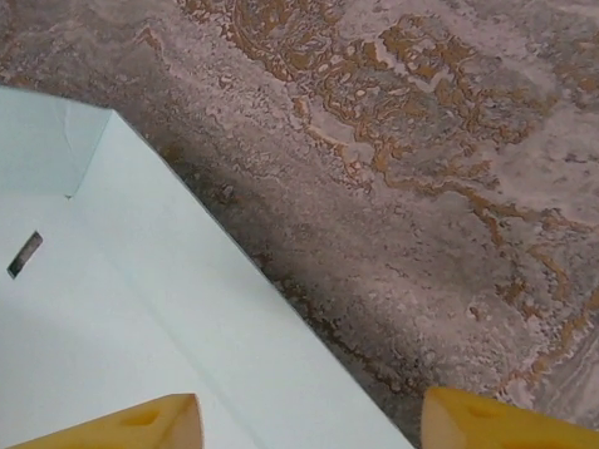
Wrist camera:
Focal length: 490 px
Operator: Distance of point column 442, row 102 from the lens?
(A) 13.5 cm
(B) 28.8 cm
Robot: A
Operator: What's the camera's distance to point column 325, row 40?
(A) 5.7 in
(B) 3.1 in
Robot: A
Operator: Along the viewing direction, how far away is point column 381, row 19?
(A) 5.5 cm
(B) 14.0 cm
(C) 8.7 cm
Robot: B
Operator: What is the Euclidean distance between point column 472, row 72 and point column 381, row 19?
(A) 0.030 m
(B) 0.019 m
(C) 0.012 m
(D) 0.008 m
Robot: A
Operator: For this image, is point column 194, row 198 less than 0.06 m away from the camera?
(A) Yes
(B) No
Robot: B
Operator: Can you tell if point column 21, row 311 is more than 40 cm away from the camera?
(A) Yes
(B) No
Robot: B
